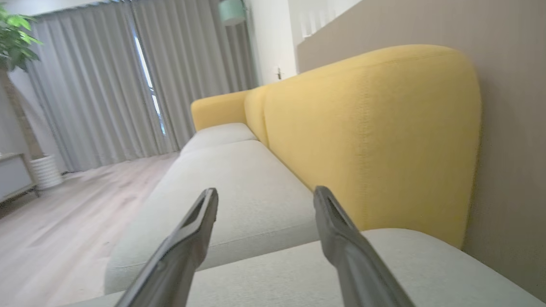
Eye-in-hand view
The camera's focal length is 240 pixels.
Nearer to camera: the point at (144,190), or the point at (273,93)? The point at (273,93)
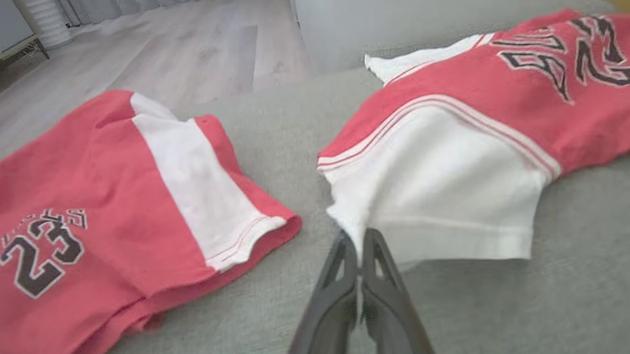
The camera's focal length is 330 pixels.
Nearer to camera: the point at (0,102), or the point at (131,237)? The point at (131,237)
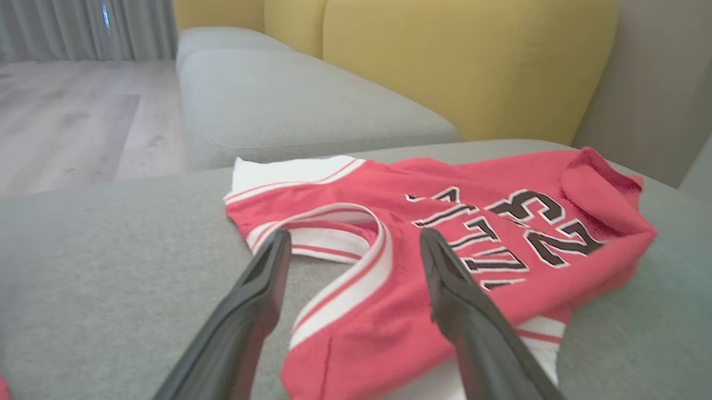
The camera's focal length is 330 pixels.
Nearer to camera: the point at (49,60), or the point at (89,365)? The point at (89,365)
